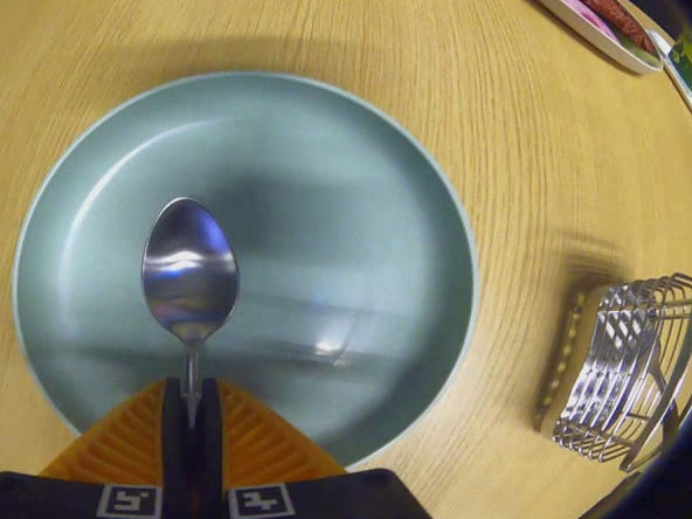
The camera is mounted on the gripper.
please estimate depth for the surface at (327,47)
19.4 cm.

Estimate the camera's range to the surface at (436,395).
14.6 cm.

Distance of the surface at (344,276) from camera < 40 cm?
Yes.

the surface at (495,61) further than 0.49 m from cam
No.

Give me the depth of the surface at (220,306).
14.2 cm.

